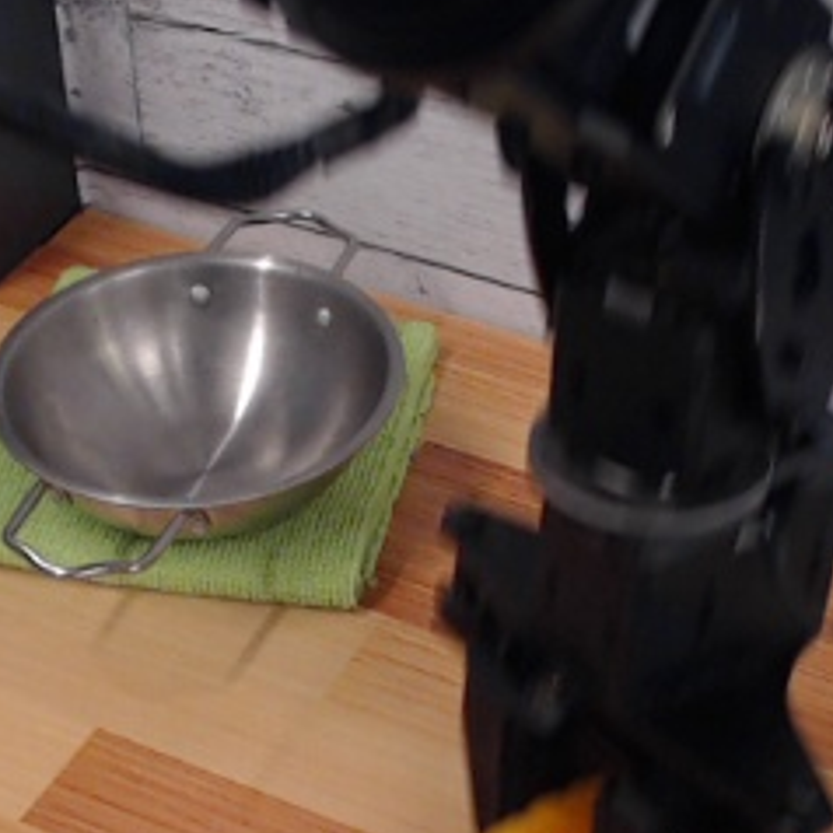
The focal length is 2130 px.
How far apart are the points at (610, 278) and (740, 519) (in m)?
0.04
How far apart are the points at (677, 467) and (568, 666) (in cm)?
5.5
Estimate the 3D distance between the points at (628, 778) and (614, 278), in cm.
10.2
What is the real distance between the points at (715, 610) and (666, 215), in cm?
6.8
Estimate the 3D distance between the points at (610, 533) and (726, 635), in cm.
4.1
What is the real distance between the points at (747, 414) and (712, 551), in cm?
2.7
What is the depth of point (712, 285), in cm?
32.0
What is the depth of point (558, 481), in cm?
34.0
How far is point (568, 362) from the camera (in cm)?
33.4
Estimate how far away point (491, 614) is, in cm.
41.1
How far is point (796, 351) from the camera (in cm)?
32.1
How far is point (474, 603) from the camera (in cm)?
41.4
